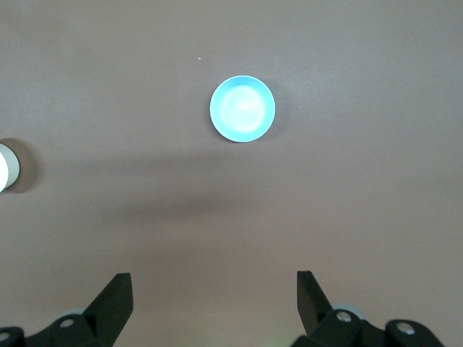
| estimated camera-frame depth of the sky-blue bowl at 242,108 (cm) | 55.0 |
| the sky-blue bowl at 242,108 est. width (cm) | 12.5 |
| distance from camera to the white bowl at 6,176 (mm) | 539 |
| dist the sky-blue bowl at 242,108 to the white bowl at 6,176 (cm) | 47.7 |
